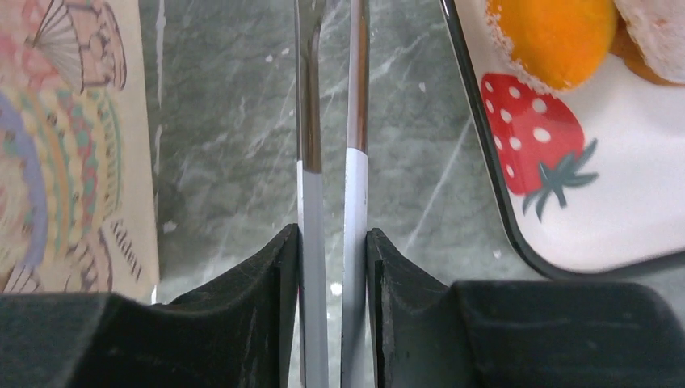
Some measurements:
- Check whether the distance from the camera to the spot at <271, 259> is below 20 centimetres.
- yes
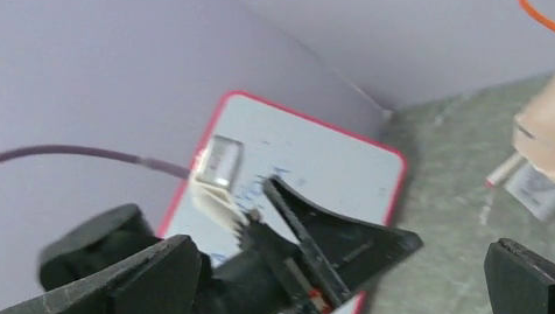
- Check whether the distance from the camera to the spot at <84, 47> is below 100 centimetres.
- yes
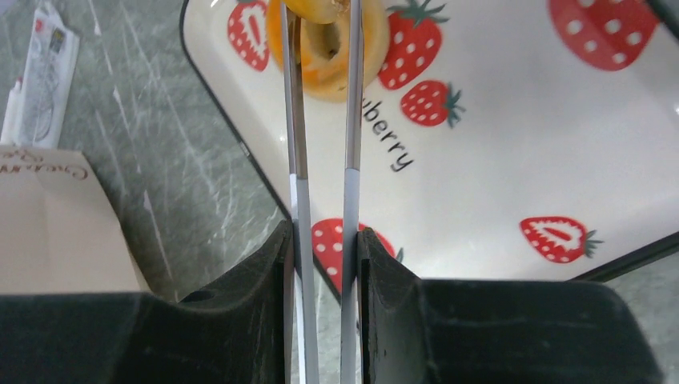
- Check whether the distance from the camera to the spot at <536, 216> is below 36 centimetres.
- yes
